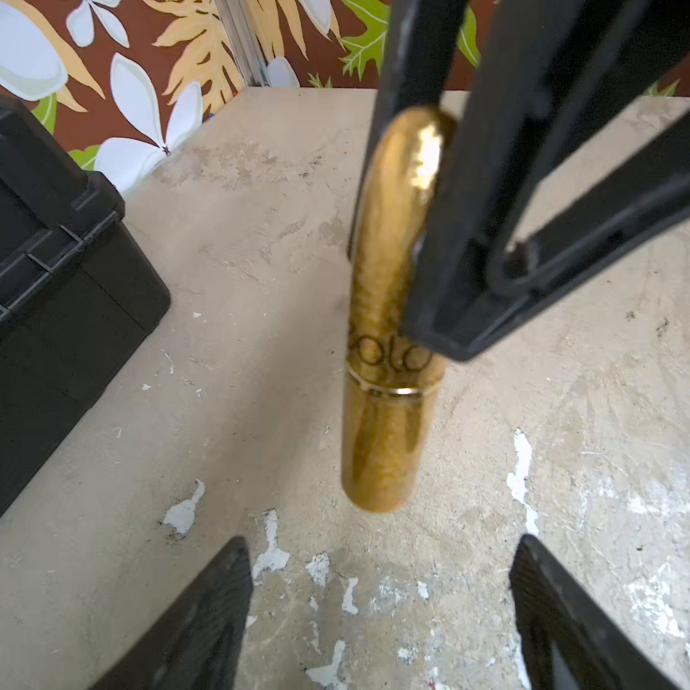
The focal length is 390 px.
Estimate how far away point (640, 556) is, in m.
0.201
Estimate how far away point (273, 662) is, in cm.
19.8
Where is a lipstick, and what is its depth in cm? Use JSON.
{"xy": [386, 431], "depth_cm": 7.4}
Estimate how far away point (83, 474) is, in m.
0.275
